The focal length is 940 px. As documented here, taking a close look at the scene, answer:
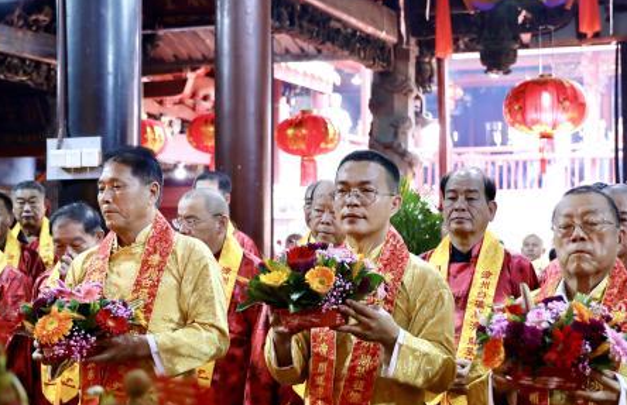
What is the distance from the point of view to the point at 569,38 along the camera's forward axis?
9.63 meters

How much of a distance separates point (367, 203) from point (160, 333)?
2.80 feet

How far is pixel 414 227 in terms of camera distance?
482cm

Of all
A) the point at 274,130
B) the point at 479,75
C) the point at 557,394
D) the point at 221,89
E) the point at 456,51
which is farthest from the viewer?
the point at 479,75

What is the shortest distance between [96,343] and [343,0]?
20.3ft

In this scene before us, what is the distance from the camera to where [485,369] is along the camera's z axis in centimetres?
285

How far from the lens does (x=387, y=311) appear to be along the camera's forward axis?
3.15m

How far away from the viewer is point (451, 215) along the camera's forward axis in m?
4.64

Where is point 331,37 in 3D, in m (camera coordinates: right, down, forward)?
(0.18, -1.66, 9.50)

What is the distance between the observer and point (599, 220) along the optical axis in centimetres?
289

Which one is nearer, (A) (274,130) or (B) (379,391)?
(B) (379,391)

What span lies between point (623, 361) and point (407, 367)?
71 centimetres

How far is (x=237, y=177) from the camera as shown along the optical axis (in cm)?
665

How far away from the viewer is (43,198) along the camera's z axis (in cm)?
677

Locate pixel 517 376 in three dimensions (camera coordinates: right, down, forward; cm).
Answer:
(55, 47, 249)

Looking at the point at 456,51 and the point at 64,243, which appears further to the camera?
the point at 456,51

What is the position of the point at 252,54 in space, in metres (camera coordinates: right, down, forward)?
(-0.43, -1.04, 6.65)

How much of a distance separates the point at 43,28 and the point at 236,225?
15.4ft

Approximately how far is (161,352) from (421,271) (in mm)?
930

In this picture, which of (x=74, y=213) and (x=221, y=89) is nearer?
(x=74, y=213)

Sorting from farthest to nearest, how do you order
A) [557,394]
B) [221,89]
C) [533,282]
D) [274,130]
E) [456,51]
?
1. [274,130]
2. [456,51]
3. [221,89]
4. [533,282]
5. [557,394]

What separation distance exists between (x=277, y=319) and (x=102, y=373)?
855 millimetres

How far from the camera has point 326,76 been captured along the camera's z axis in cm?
1567
